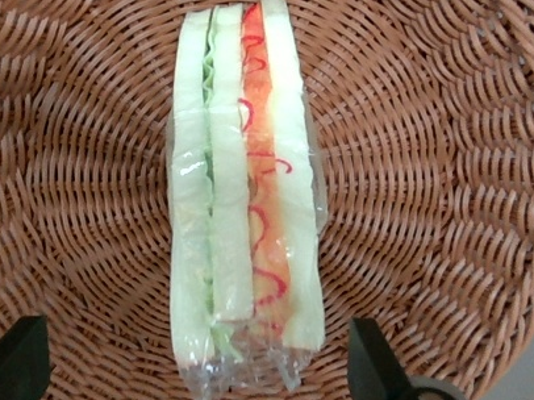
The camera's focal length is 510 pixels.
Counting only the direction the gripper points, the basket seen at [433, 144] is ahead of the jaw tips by 10cm.
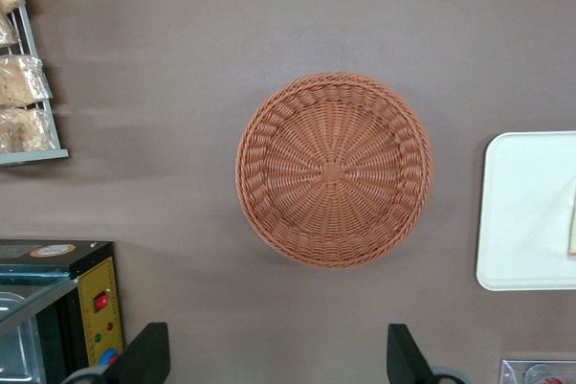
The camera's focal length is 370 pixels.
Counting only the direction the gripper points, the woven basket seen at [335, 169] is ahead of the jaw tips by 44cm.
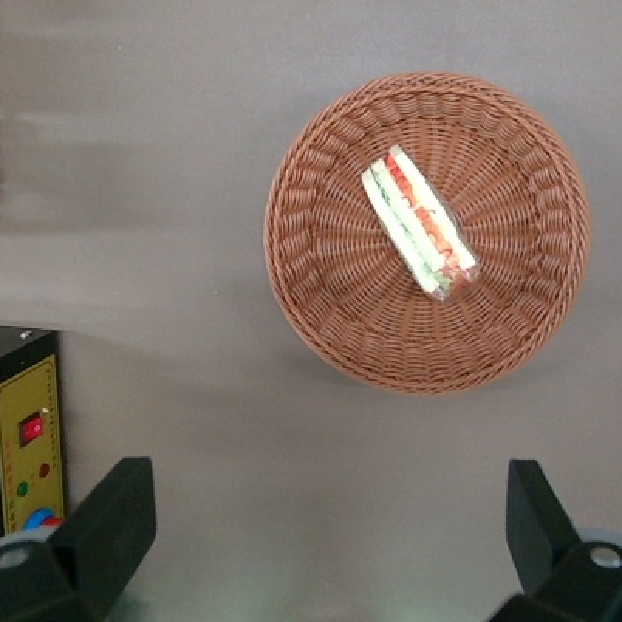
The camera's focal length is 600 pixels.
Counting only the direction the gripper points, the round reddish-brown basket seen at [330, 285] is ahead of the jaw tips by 43cm.
